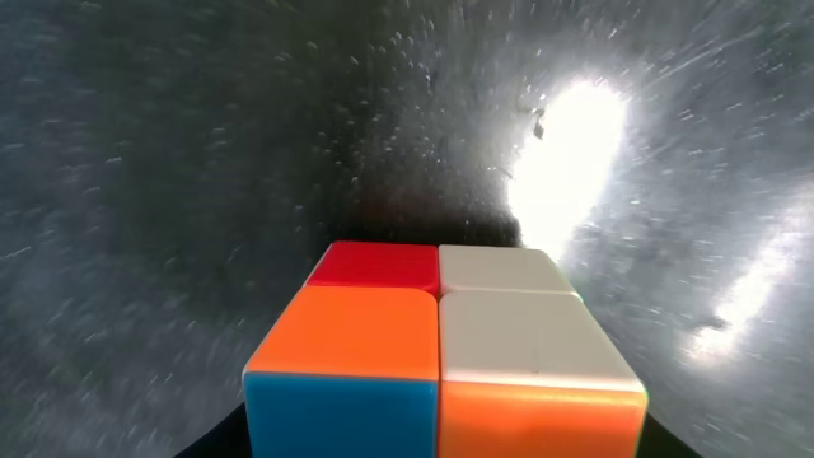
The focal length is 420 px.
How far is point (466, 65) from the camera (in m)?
0.096
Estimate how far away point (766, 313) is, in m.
0.112
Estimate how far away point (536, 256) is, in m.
0.098
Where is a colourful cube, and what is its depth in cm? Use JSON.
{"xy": [340, 374], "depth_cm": 5.7}
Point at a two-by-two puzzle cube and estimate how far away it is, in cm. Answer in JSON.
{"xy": [394, 374], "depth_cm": 5.7}
